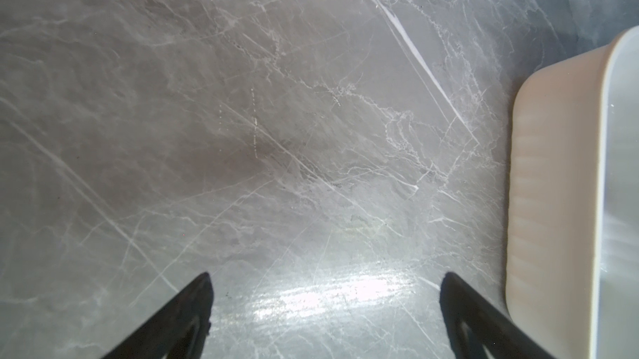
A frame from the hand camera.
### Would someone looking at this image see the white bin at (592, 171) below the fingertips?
No

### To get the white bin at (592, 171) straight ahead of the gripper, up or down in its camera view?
Up

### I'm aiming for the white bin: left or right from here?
Right

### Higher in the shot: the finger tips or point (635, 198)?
Point (635, 198)

